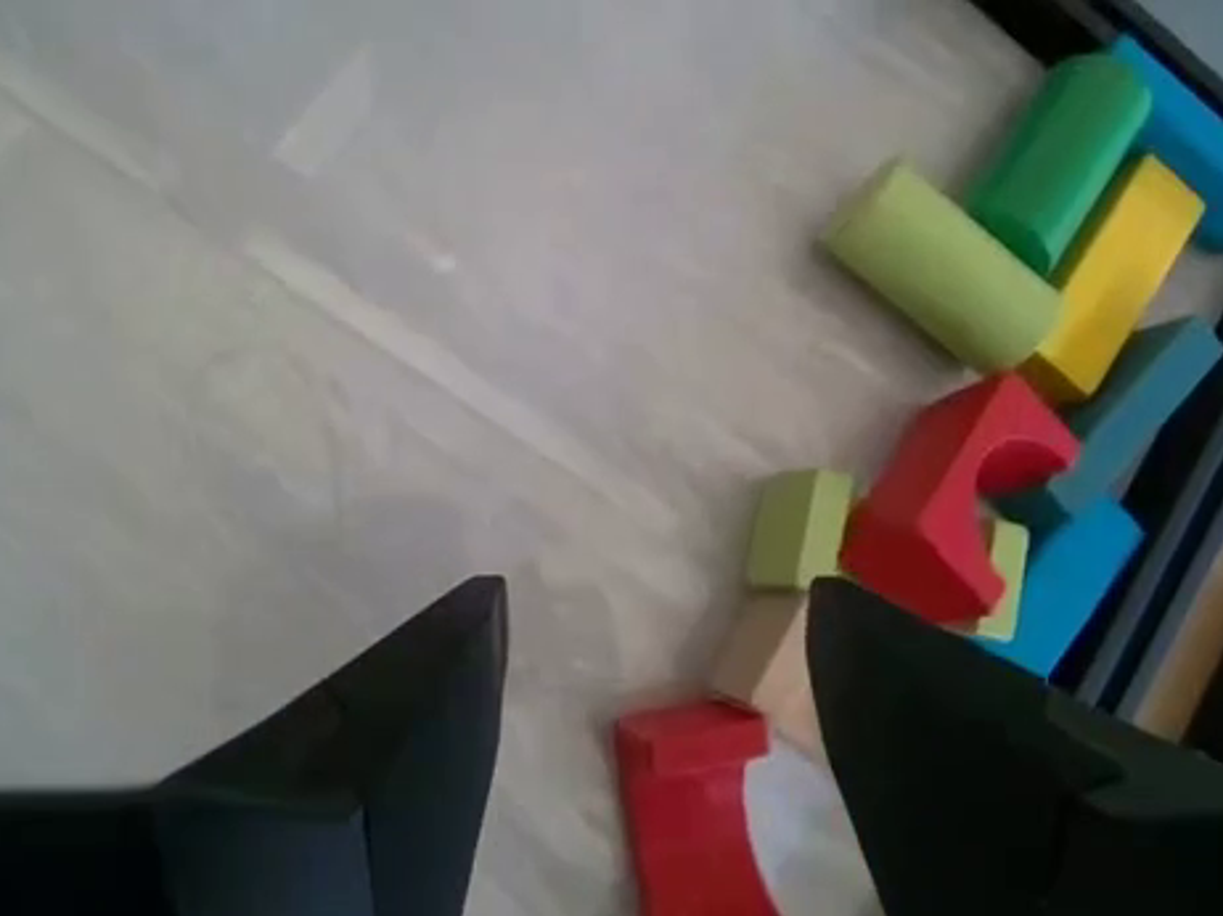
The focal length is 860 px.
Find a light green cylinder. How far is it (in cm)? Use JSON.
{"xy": [941, 260], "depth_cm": 22.3}
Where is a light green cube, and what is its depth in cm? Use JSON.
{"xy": [800, 525], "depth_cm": 21.4}
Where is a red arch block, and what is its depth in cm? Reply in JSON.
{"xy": [694, 811], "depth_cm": 21.4}
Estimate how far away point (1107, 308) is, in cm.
24.6
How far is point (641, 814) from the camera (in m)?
0.214
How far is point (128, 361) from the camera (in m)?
0.207
